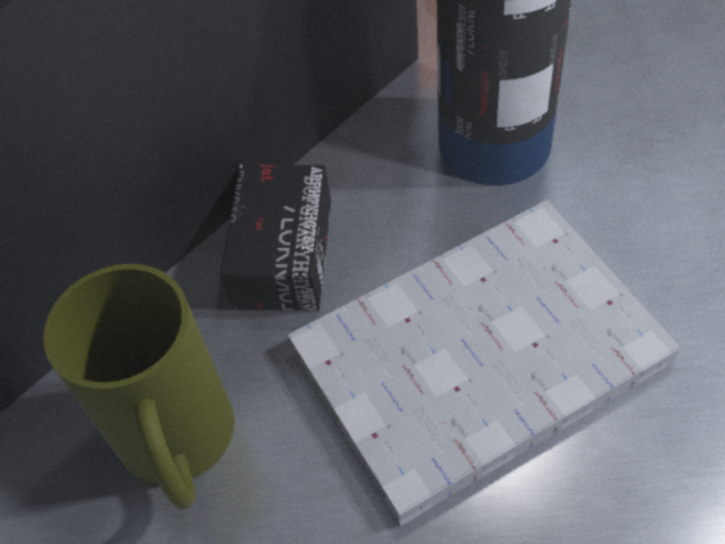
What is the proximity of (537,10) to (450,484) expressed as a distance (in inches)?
9.89

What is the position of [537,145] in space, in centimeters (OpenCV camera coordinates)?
(11.0, -7.9, 58.4)

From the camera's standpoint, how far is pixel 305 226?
55.0 cm

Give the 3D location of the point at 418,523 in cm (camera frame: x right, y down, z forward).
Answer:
(2.9, 13.0, 48.3)

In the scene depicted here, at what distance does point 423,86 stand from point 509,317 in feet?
0.687

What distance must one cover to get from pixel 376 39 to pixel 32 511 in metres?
0.359

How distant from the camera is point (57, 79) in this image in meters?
0.439

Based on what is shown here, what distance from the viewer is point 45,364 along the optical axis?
545mm

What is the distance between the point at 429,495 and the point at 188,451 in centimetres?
12.6

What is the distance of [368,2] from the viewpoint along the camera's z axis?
1.945ft

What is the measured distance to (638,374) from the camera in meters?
0.505

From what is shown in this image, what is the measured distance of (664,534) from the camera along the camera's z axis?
0.469 m

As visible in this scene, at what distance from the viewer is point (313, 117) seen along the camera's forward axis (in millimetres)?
615

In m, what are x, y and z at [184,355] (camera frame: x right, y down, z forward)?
(-0.082, 0.038, 0.430)

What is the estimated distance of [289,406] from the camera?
1.727 feet

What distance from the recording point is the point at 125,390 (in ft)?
1.366

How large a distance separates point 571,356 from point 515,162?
5.50 inches

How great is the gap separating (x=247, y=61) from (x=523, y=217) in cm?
18.9
